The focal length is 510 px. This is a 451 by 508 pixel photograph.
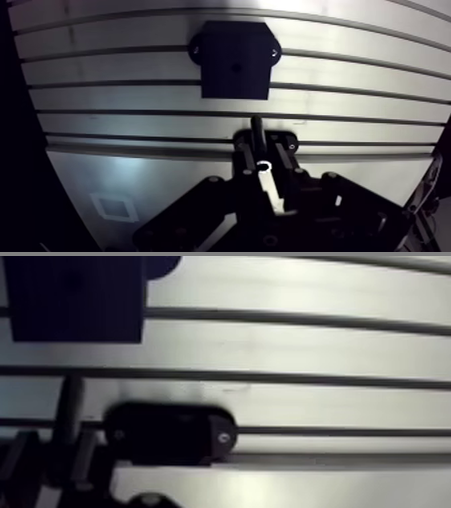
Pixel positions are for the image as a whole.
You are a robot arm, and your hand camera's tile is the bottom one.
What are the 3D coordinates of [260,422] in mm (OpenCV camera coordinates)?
(28, 32, 406)

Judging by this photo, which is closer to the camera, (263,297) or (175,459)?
(263,297)

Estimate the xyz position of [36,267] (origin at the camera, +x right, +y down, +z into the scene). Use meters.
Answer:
(-0.098, -0.061, 0.249)

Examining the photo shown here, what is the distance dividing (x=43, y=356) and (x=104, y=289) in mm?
122

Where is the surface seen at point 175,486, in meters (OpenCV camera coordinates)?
(-0.041, 0.088, 0.423)

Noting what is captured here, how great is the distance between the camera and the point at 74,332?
0.891 ft

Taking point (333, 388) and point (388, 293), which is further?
point (333, 388)

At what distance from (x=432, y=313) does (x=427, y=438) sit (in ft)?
0.413

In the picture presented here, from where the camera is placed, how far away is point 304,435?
1.371 ft

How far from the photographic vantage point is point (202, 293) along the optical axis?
0.342m

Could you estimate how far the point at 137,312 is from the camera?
0.883 feet

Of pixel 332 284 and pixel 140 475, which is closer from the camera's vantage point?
pixel 332 284

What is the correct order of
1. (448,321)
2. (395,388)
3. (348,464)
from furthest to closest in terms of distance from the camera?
1. (348,464)
2. (395,388)
3. (448,321)

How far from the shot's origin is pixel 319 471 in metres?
0.425

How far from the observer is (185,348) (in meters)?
0.364

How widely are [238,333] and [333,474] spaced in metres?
0.157

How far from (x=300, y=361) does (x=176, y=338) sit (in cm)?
9.3

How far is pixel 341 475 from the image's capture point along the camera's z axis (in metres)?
0.431

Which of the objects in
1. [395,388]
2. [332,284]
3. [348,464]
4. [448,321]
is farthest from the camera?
[348,464]

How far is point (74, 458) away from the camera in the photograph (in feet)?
0.496

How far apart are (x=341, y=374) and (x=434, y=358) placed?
8.0 cm

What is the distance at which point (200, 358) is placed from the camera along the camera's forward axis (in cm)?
37.0

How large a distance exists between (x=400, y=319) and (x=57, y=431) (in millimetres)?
277
